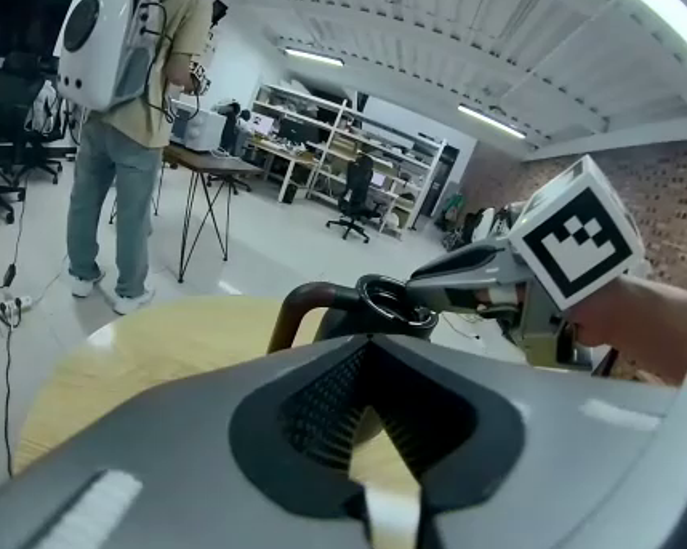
Give the pixel coordinates of a teapot. Format: JSON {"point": [357, 306]}
How far from the camera would you say the spot at (562, 348) is? In cm, please. Round it. Format: JSON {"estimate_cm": 14}
